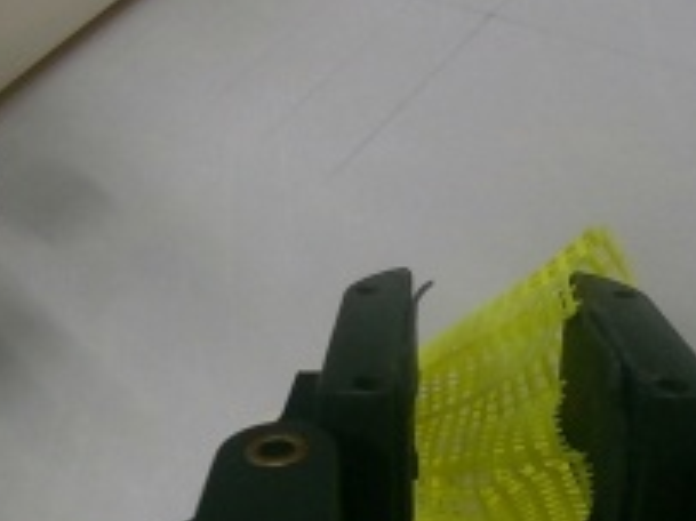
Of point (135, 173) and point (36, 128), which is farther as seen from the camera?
point (36, 128)

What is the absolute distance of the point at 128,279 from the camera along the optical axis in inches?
8.12

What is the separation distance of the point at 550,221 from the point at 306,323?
0.062 m

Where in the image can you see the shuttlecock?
(502, 461)

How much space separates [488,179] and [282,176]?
0.194 feet

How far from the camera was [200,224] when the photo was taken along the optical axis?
21.0 centimetres

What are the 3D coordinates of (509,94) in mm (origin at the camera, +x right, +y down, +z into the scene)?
(44, -45, 202)

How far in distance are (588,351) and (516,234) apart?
85mm

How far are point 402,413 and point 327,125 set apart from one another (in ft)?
0.486

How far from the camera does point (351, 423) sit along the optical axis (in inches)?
3.05

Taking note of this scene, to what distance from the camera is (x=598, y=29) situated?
0.207 metres

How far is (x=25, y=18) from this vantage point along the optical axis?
0.273 meters

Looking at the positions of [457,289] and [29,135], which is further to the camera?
[29,135]

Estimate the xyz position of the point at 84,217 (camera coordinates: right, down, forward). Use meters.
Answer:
(-0.076, -0.012, 0.229)

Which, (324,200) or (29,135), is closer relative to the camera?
(324,200)

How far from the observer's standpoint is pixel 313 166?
21.0cm

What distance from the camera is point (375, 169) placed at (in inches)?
7.91

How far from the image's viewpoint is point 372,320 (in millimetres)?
95
